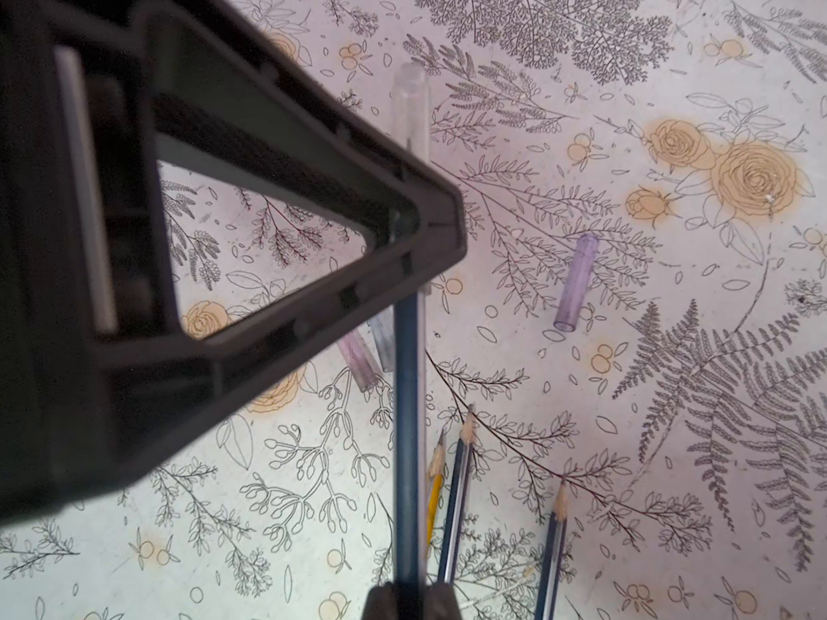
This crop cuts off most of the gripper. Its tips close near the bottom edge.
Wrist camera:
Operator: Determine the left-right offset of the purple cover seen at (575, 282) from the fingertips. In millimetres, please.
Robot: right: 78
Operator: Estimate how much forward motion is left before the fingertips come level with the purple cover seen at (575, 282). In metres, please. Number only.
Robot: 0.144
